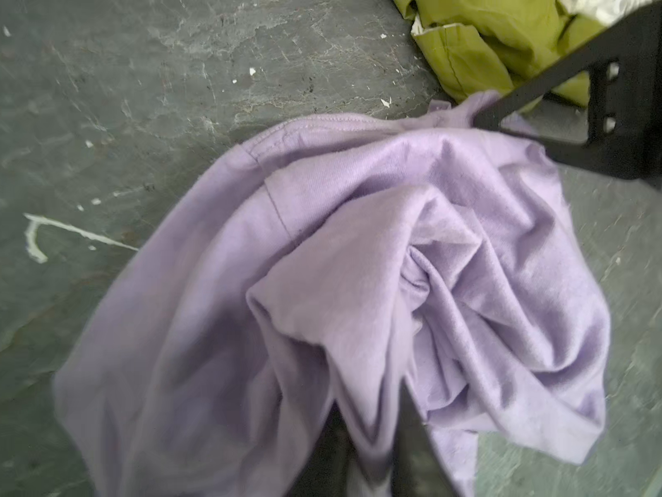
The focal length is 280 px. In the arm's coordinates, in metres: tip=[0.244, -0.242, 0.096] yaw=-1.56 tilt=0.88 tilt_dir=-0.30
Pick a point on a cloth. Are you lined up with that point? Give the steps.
Cloth: at (486, 44)
Going straight down, the gripper lands at: (319, 375)
Offset right in the picture ≈ 0.145 m
Offset up in the picture ≈ 0.283 m
Picture right, in the arm's axes = (cos(yaw), sin(yaw)) = (cos(-1.56), sin(-1.56)) = (0.011, -1.000)
Picture up, in the arm's axes = (-sin(yaw), cos(yaw)) = (1.000, 0.011)
Move = offset right × picture right + offset up × picture up = 0.145 × (0.011, -1.000) + 0.283 × (1.000, 0.011) = (0.285, -0.142) m
Target = tip + move = (0.244, -0.242) + (0.285, -0.142) = (0.529, -0.384) m
Distance to move = √(0.285² + (-0.142)²) = 0.318 m
Lined up (within 0.02 m)? 0.318 ≥ 0.02, so no
